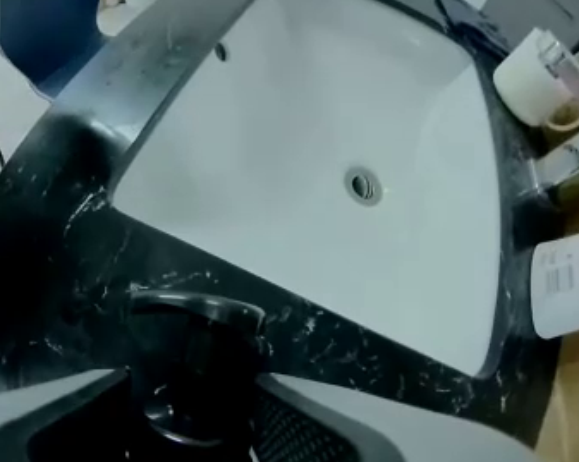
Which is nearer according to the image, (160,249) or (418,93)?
(160,249)

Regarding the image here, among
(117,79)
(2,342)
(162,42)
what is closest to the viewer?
(2,342)

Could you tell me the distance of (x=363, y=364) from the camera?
137 millimetres

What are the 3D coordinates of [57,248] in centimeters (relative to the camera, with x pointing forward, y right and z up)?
(10.5, -12.6, -0.8)

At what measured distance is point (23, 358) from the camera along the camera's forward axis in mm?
80

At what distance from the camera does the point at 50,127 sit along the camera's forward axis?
0.12 meters

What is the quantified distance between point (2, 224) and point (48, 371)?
9.9 centimetres

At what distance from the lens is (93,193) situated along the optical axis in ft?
0.40

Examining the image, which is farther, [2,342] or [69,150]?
[69,150]

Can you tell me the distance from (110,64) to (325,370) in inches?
10.47

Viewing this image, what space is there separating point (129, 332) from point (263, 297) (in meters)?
0.07

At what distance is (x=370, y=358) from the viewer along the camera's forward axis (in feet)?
0.46

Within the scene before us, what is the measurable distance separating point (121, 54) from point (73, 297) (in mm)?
203

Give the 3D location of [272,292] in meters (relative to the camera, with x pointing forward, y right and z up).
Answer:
(0.134, -0.008, -0.032)

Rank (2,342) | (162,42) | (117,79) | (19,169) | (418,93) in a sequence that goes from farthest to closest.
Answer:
(418,93) → (162,42) → (117,79) → (19,169) → (2,342)

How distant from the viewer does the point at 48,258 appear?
0.10m

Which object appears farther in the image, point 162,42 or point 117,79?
point 162,42

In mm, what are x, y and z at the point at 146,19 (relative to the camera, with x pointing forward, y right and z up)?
(188, -118, 211)

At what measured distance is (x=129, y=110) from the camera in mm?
149

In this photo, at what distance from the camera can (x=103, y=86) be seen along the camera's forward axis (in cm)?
15.0

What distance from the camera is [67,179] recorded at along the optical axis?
0.12 m

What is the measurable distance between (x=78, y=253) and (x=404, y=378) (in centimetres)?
20.0

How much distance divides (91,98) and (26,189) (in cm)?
8.5
